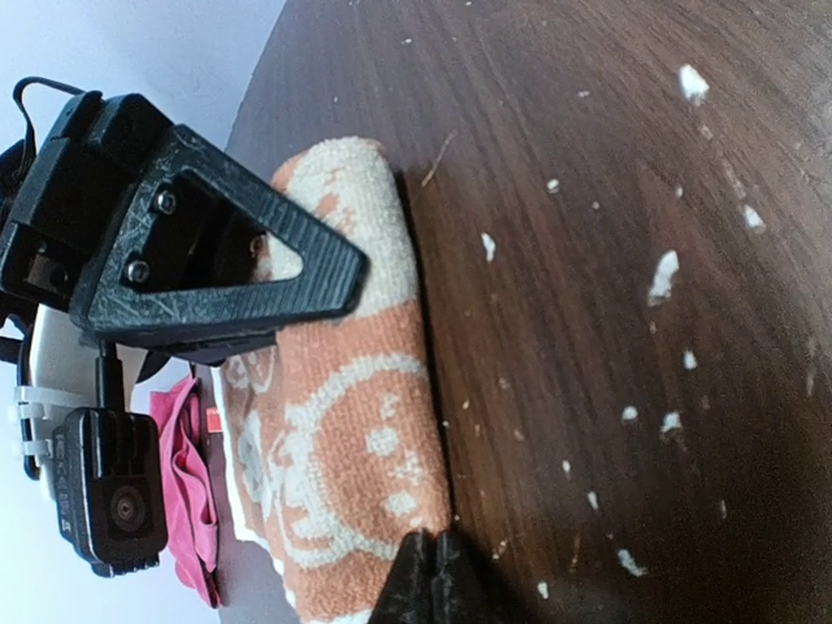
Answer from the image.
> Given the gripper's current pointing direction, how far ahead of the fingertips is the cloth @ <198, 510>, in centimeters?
21.1
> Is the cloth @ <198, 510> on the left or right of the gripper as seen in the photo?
left
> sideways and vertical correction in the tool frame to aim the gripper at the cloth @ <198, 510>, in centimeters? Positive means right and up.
[-24.6, -25.3]
